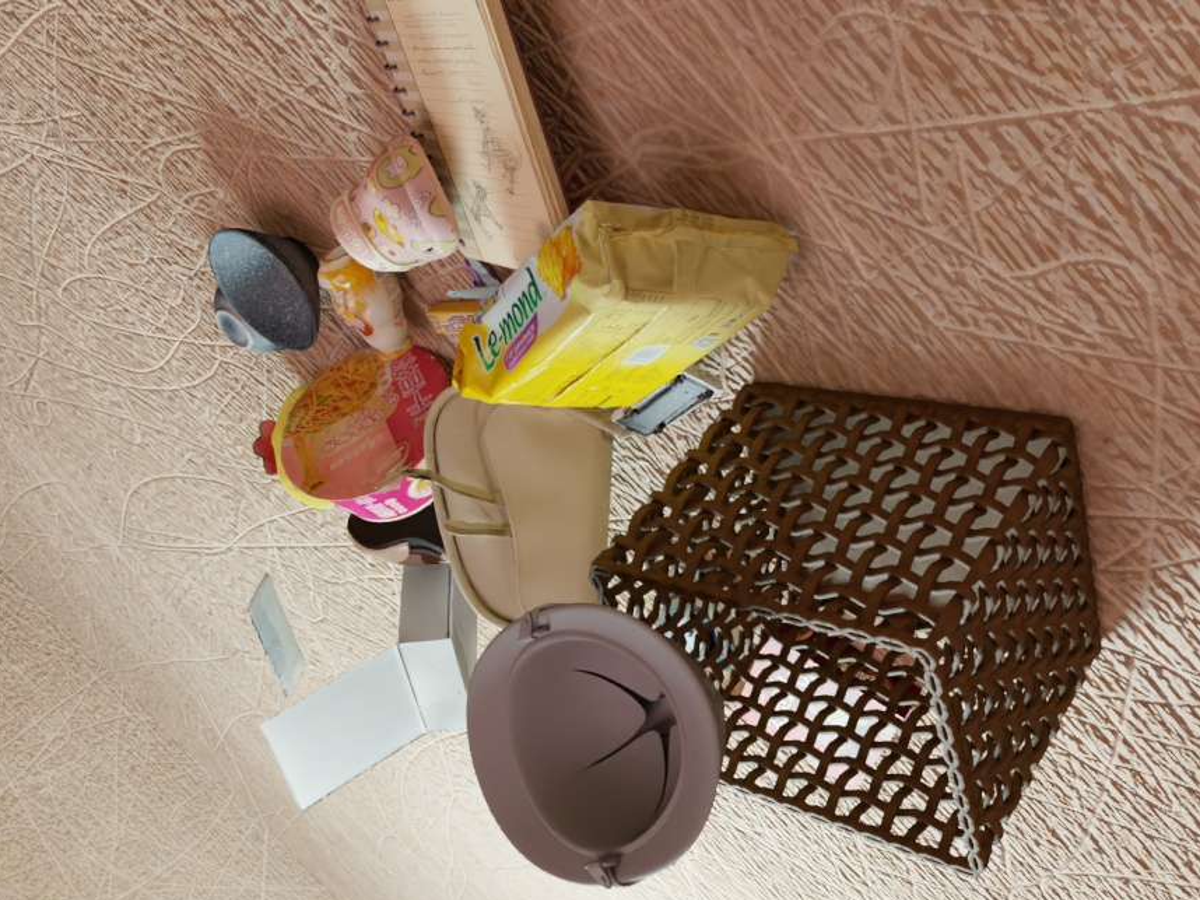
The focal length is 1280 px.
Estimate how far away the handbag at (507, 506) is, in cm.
109.7
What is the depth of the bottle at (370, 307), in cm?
115.6
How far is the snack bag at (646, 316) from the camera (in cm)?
89.8
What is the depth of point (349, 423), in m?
1.18
